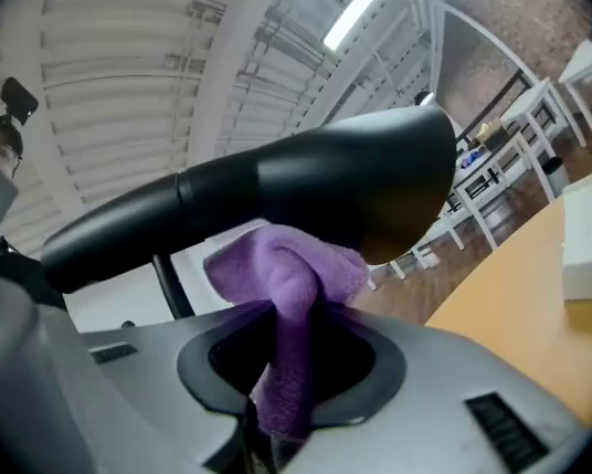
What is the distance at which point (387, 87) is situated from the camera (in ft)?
8.531

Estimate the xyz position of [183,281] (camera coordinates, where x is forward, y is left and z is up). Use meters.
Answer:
(2.703, 2.057, -0.861)

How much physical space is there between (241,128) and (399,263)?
3180 mm

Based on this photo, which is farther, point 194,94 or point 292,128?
point 292,128

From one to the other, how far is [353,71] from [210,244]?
12.861 ft

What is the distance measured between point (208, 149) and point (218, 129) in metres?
0.276

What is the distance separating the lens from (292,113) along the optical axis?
225.7 cm

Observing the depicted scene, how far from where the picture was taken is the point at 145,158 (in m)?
1.392

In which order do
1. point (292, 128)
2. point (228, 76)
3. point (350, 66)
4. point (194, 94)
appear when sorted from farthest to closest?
point (292, 128), point (350, 66), point (194, 94), point (228, 76)

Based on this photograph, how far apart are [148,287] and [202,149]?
256.1 centimetres

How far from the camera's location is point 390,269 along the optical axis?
251.9 centimetres

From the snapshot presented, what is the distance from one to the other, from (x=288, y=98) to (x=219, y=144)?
4.037 feet

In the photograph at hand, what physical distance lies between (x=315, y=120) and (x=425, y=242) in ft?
8.907

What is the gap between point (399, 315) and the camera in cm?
152.3

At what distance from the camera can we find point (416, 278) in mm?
1783

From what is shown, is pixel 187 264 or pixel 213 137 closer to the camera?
pixel 213 137

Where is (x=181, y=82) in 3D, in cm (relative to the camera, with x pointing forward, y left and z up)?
(96.6, 109.5, 142.9)

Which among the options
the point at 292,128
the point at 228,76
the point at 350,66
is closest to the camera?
the point at 228,76

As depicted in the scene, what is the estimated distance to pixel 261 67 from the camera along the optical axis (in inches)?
50.65

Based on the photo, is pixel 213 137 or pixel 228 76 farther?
pixel 213 137

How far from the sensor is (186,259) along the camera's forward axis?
9.446ft

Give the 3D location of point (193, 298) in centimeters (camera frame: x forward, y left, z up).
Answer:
(267.2, 183.4, -116.1)

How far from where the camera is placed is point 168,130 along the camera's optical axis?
1.332m
